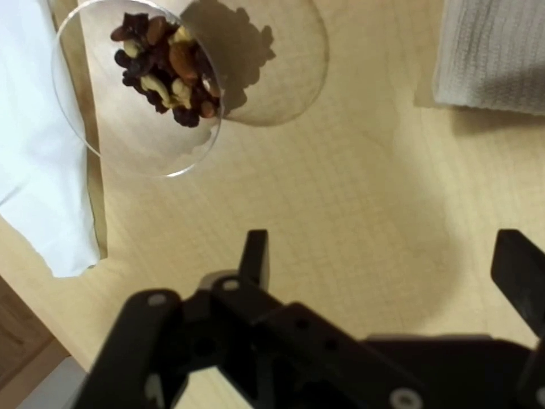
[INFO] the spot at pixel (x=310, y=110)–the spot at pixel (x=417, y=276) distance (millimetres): 148
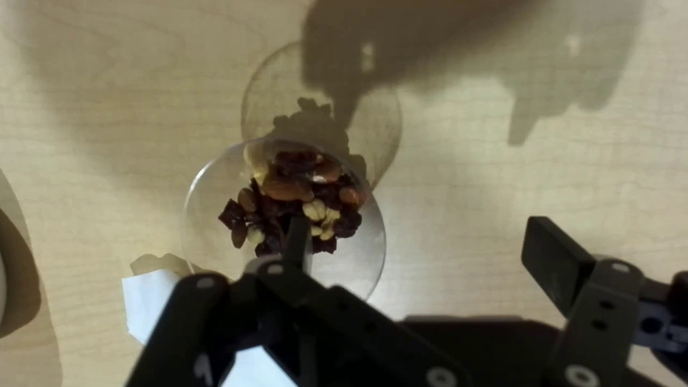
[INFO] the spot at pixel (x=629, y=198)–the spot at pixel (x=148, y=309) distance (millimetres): 288
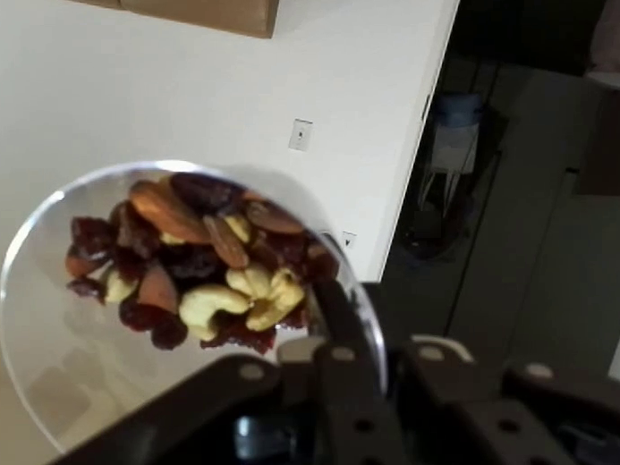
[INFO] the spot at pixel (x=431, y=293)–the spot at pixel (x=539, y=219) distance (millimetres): 814
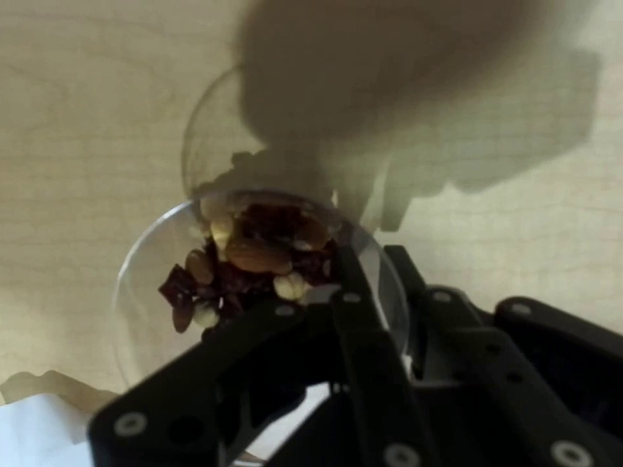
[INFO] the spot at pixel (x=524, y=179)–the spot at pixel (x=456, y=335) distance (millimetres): 117
